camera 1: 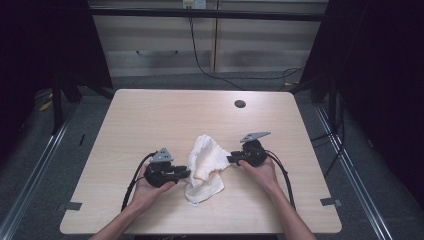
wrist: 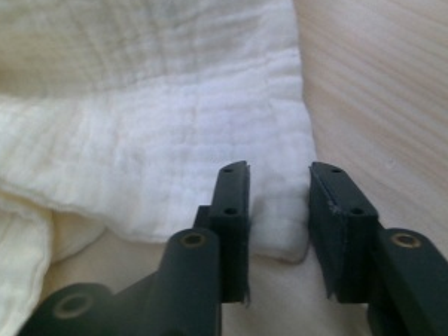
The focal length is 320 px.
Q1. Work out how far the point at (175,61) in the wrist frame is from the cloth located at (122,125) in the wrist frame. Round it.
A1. 0.03 metres

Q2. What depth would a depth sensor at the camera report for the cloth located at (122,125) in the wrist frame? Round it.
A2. 0.13 metres

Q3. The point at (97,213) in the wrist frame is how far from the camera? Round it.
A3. 0.10 metres

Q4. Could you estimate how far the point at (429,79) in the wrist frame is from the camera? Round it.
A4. 0.12 metres

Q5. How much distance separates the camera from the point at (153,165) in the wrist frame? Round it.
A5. 0.11 metres

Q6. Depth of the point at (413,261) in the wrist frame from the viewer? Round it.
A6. 0.06 metres

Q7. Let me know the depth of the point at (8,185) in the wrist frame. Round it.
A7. 0.11 metres

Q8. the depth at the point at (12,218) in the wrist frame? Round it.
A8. 0.12 metres

